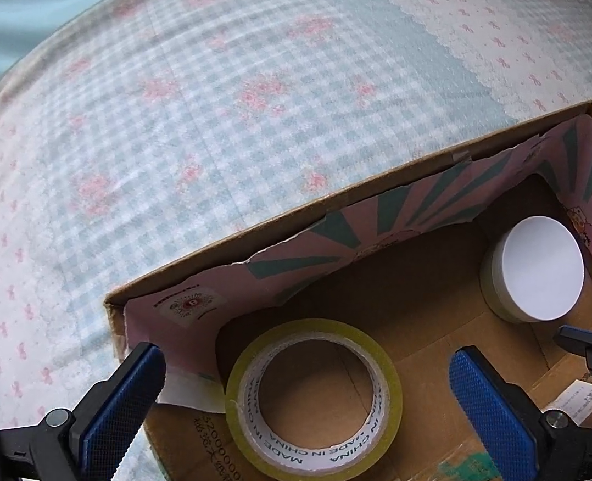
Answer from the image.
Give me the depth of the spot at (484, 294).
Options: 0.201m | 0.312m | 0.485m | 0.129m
0.201m
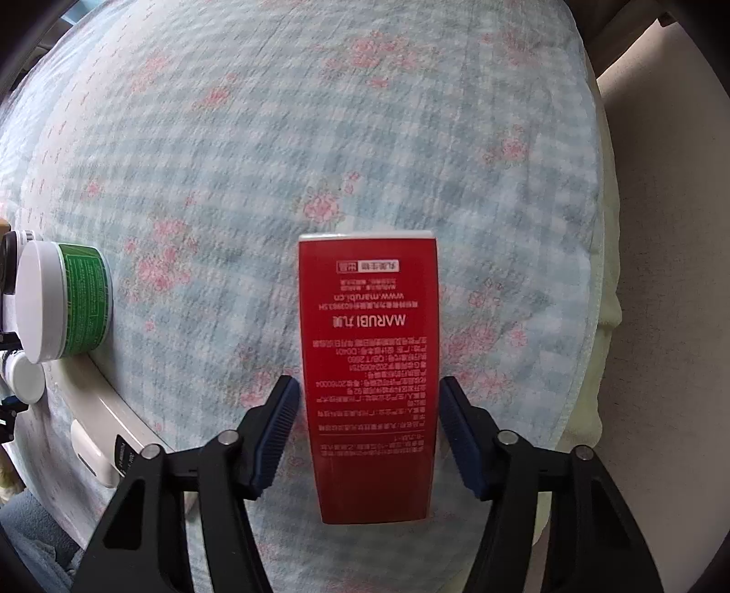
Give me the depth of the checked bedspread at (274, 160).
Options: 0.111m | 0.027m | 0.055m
0.111m
